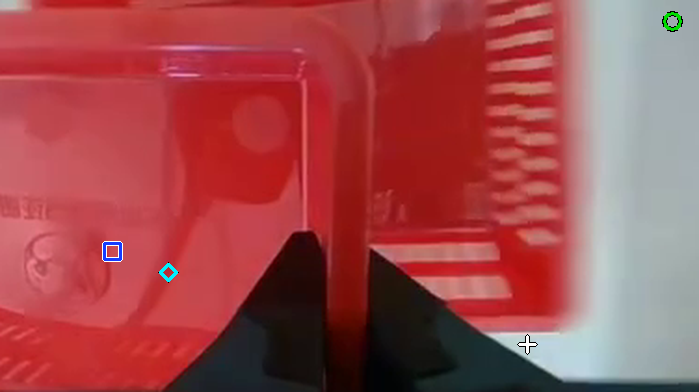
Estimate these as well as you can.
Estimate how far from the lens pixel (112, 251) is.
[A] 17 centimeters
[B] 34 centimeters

[A] 17 centimeters

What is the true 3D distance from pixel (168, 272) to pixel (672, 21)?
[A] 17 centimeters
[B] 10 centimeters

[A] 17 centimeters

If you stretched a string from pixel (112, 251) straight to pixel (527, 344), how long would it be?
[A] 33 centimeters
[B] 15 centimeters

[B] 15 centimeters

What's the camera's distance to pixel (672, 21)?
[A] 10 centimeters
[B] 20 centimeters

[B] 20 centimeters

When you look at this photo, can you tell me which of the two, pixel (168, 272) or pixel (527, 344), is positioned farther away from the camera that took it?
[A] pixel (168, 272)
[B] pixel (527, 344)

[B] pixel (527, 344)

